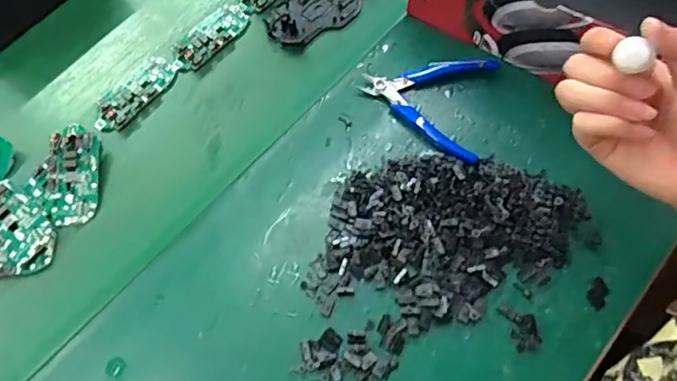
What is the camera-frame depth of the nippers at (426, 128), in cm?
49.0
